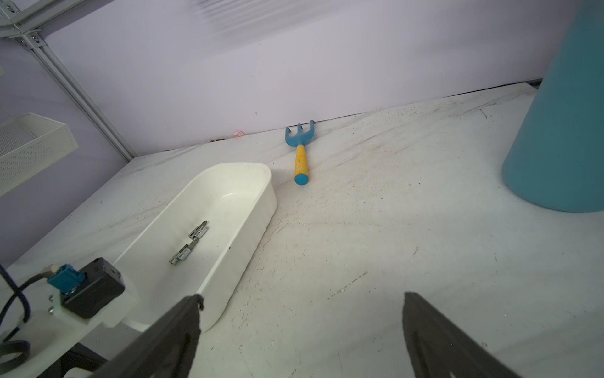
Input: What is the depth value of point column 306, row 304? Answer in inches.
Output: 9.5 in
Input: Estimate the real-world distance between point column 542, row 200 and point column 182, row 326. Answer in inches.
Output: 14.0 in
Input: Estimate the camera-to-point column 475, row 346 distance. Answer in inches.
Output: 2.5 in
